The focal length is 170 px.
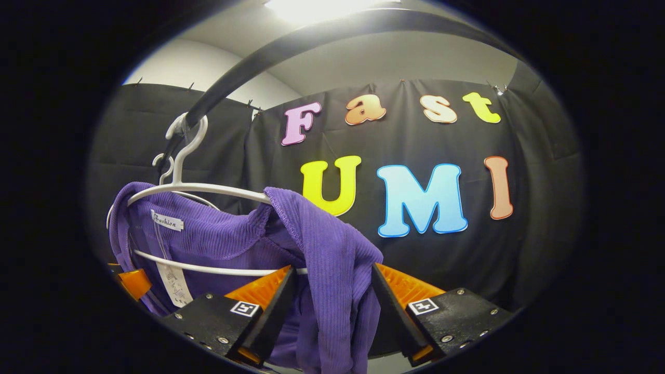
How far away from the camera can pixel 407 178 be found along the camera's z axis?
2.061 ft

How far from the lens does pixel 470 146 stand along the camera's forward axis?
523mm

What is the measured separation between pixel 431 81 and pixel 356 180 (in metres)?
0.81

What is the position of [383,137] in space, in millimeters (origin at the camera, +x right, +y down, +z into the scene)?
(233, -282, 724)

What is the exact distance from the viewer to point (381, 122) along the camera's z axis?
0.74 m

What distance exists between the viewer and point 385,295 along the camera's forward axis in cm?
9.4

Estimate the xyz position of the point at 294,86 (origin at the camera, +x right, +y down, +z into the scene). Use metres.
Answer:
(-0.647, -1.990, 2.245)

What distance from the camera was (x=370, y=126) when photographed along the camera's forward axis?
0.76 metres

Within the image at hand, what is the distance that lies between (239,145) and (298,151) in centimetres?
54.8

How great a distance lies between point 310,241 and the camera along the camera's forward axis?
0.419 feet

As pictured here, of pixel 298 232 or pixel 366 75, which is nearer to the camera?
pixel 298 232

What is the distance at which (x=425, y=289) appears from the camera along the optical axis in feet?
0.27

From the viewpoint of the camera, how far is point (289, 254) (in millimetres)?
151

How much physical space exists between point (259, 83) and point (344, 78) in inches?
50.14

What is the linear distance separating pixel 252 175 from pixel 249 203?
0.21 meters

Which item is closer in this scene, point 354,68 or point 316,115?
point 316,115

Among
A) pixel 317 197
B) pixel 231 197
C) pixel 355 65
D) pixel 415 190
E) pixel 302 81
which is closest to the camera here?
pixel 415 190

